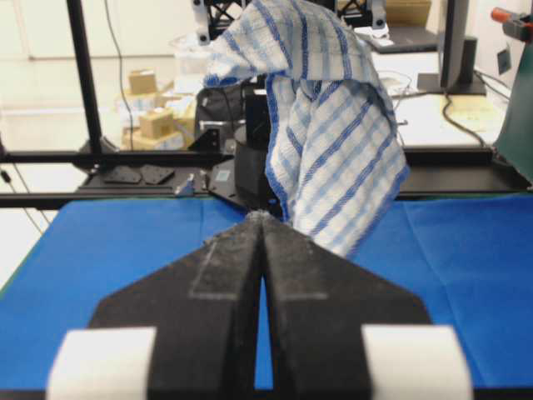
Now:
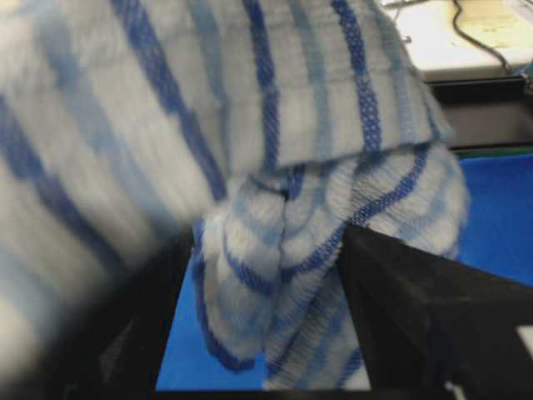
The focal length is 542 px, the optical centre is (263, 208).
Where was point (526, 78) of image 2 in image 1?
[493, 150]
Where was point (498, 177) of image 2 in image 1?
[462, 213]
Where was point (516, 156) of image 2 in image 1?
[478, 200]
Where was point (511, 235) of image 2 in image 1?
[468, 249]
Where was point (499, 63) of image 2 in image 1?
[478, 143]
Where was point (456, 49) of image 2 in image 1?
[445, 131]
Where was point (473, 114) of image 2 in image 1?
[450, 173]
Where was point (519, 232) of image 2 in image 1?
[473, 248]
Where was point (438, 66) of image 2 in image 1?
[428, 142]
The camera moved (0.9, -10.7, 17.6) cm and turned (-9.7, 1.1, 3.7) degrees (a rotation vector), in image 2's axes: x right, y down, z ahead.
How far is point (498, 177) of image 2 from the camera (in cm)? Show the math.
Same point in image 1: (462, 213)
Lens distortion: small
With the camera's turn undone = (462, 213) rotated by (9.7, -1.1, -3.7) degrees = (450, 108)
Shift in y = 108 - 177 = -69 px
Pixels from centre = 108 - 208 = -100 px
Depth = (focal length * move down - pixels from centre * move ahead) / shift = (542 * (-10.7) - (-100) * 17.6) / (-69) = (-5799.4 - (-1760)) / (-69) = -4039.4 / (-69) = 58.5 cm
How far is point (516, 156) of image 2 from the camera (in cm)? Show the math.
Same point in image 1: (478, 200)
Lens distortion: small
With the camera's turn undone = (478, 200) rotated by (9.7, -1.1, -3.7) degrees = (466, 94)
Shift in y = 94 - 156 = -62 px
Pixels from centre = 94 - 208 = -114 px
Depth = (focal length * move down - pixels from centre * move ahead) / shift = (542 * (-10.7) - (-114) * 17.6) / (-62) = (-5799.4 - (-2006.4)) / (-62) = -3793 / (-62) = 61.2 cm
